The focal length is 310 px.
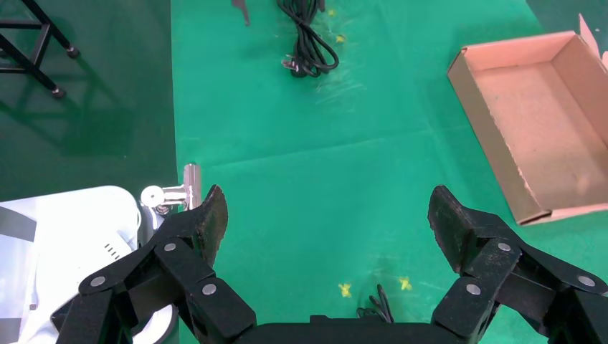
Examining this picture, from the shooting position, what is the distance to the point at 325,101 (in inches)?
17.11

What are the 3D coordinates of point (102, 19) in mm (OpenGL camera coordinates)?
(-953, 732, -1452)

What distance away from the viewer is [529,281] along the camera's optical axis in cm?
9.2

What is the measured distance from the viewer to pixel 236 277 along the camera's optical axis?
331 mm

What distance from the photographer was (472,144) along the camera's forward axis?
421 mm

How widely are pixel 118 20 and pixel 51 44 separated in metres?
0.296

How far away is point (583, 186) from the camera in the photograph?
1.313 feet

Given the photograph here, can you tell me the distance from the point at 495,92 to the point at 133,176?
1.167m

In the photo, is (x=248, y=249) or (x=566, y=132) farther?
(x=566, y=132)

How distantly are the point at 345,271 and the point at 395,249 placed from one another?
0.064m

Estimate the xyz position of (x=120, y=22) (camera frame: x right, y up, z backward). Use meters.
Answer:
(-0.874, 0.720, -1.456)

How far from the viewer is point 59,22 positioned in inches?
55.72

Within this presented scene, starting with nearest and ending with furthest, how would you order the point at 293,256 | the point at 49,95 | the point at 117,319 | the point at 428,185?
1. the point at 117,319
2. the point at 293,256
3. the point at 428,185
4. the point at 49,95

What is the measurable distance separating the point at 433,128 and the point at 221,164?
28.5 centimetres

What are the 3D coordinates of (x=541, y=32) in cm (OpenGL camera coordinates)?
(39.4, 23.9, -51.8)

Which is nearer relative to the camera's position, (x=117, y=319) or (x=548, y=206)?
(x=117, y=319)

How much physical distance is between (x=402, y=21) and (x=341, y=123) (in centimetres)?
23.5

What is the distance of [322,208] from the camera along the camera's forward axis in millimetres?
370

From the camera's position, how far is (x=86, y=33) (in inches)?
55.40

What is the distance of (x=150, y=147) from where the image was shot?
1.212m

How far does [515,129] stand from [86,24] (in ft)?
5.788

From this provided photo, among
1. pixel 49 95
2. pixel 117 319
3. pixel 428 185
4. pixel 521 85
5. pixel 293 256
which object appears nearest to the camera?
pixel 117 319
